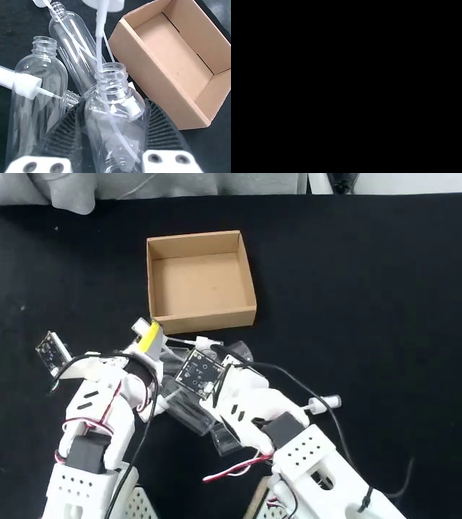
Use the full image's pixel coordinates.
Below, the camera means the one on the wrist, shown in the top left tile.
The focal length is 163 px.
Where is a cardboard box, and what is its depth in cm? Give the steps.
Pixel: (151, 68)
Opposite edges: (138, 7), (220, 106)
Span in pixels = sqrt((220 - 138)^2 + (106 - 7)^2) = 129 px
Physical span ≈ 15.7 cm
Distance = focal length * physical span / span in pixels = 163 * 15.7 / 129 = 19.8 cm
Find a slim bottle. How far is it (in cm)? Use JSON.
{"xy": [74, 43], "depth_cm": 17.9}
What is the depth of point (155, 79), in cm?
19.3
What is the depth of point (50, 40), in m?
0.139
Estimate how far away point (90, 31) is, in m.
0.227
